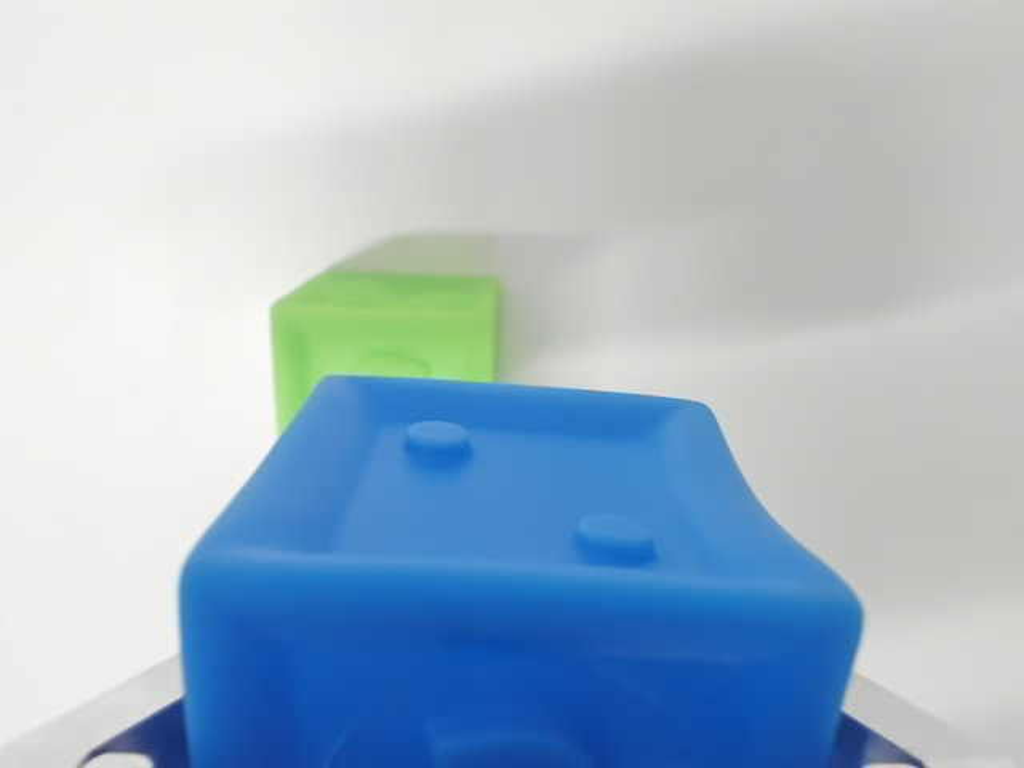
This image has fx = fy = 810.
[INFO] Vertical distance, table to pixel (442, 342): 49mm
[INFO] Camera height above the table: 246mm
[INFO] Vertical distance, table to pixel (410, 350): 49mm
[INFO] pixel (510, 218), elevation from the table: 0mm
